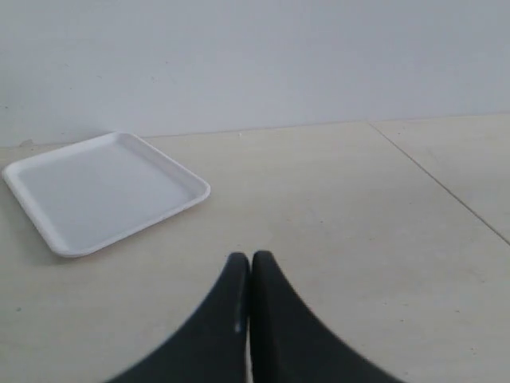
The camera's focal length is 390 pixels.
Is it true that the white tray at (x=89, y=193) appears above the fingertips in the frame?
yes
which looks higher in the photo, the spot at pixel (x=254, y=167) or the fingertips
the spot at pixel (x=254, y=167)
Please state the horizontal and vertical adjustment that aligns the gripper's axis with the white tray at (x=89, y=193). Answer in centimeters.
20.9 to the left, 13.1 down
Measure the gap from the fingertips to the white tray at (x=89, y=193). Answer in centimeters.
45.0
